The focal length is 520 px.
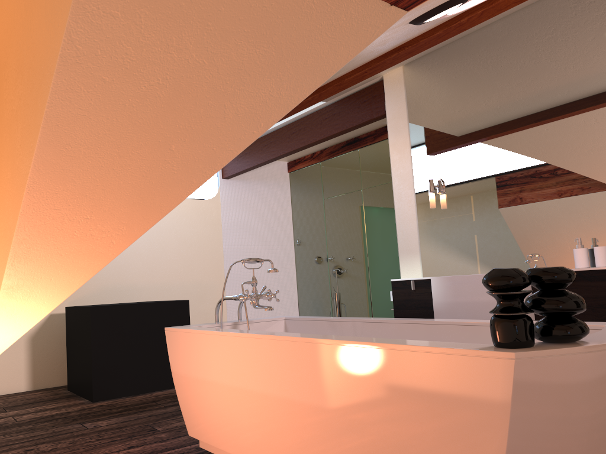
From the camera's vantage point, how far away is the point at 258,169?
678 centimetres

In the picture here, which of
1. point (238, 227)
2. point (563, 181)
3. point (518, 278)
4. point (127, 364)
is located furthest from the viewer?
point (238, 227)

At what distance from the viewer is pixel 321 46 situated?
140 centimetres

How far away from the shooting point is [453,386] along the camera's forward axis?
4.61ft

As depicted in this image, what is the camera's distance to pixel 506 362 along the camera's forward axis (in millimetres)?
1275

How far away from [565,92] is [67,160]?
2.86 metres

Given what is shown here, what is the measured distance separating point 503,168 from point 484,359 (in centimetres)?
239

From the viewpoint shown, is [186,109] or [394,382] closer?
[186,109]

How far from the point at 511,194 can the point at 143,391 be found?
3.31m

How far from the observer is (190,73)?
4.33 feet

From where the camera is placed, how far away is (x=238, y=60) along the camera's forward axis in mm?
1339

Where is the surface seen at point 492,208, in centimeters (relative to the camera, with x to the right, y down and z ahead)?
(125, -26, 347)

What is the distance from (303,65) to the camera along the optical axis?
1.43 metres

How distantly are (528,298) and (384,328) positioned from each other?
3.90ft

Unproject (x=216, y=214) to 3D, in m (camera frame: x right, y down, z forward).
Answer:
(-1.05, -0.41, 6.32)

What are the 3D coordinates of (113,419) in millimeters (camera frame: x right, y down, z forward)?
(-1308, 1184, 3616)

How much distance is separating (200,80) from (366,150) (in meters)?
4.73

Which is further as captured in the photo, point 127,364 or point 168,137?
point 127,364

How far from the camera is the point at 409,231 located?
4053 mm

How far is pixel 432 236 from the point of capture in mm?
3861

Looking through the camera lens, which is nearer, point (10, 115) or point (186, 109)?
point (186, 109)

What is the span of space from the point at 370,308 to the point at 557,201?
2.99 meters

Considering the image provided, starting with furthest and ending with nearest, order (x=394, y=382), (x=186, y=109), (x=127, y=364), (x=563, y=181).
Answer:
1. (x=127, y=364)
2. (x=563, y=181)
3. (x=394, y=382)
4. (x=186, y=109)
